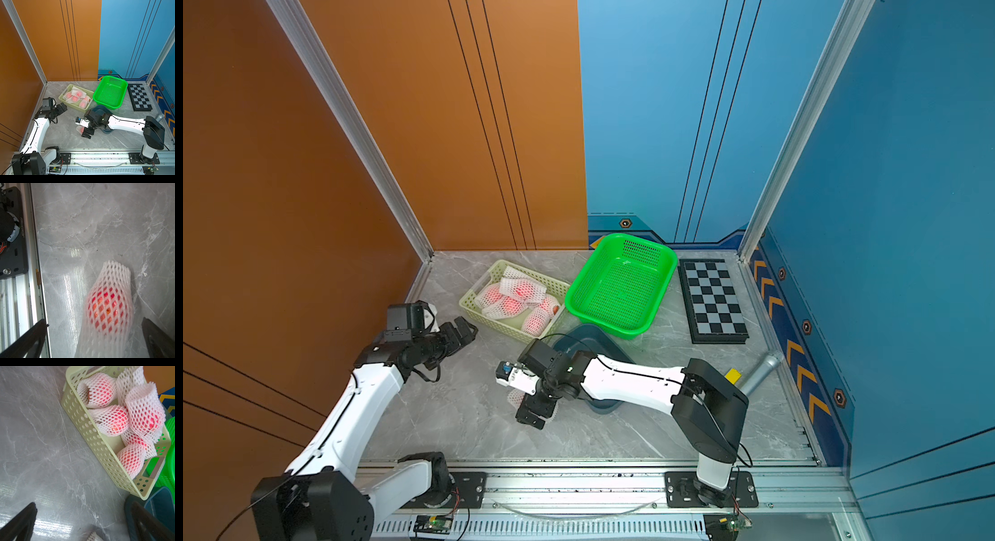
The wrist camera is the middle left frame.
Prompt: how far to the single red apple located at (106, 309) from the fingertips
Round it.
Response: Distance is 4 centimetres.

